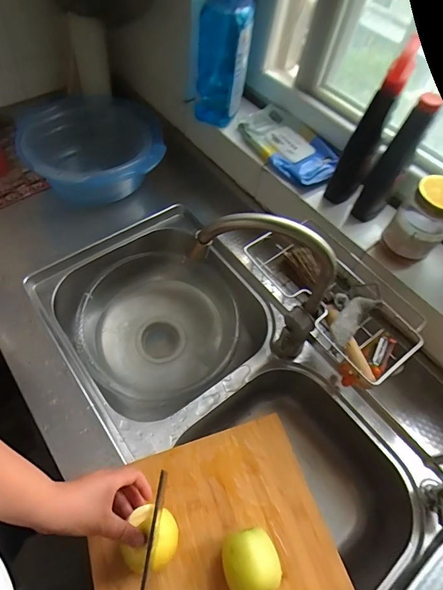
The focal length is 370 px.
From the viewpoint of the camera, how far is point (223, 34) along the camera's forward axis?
2.117 ft

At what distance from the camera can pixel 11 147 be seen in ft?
2.656

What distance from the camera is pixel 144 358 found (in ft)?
2.640

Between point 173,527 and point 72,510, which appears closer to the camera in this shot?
point 72,510

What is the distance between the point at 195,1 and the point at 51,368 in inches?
27.45

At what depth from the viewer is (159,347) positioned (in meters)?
0.817

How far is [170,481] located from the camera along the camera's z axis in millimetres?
516

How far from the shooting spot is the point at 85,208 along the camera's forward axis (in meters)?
0.778

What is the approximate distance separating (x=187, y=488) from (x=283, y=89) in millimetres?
734

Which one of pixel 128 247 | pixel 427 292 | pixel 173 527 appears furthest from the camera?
pixel 128 247

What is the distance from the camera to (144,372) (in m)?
0.787

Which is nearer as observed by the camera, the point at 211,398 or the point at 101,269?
the point at 211,398

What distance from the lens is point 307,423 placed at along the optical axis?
706mm

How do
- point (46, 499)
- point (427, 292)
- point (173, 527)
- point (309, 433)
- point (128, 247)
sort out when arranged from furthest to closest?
point (128, 247) > point (309, 433) > point (427, 292) > point (173, 527) > point (46, 499)

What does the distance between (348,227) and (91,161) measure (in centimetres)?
61.5

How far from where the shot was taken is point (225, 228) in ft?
1.395

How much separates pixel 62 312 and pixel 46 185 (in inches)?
10.45

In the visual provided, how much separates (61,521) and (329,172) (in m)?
0.646

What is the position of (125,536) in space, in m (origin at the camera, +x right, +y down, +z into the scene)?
(-0.106, 0.264, 0.419)

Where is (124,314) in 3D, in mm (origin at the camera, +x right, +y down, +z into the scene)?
(-218, 43, 824)

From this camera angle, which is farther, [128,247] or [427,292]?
[128,247]

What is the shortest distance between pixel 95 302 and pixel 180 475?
40.5cm

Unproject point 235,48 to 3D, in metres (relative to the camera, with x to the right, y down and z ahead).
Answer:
(0.024, -0.439, 0.643)
